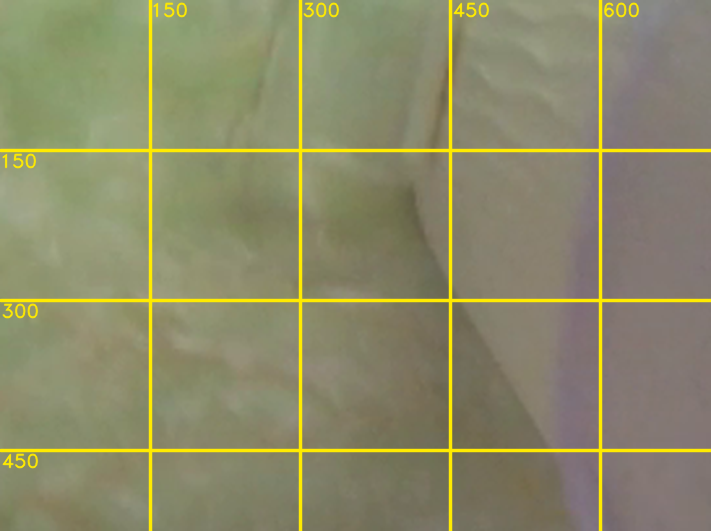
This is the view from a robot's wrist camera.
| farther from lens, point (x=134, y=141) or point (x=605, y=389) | point (x=134, y=141) |
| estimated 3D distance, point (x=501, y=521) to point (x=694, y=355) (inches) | 13.5 |
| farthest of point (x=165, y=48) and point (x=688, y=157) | point (x=165, y=48) |
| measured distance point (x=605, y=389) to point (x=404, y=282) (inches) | 10.1 |
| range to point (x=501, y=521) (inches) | 18.8 |
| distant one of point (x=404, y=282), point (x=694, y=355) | point (x=404, y=282) |
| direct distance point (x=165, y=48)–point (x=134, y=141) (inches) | 1.5 |
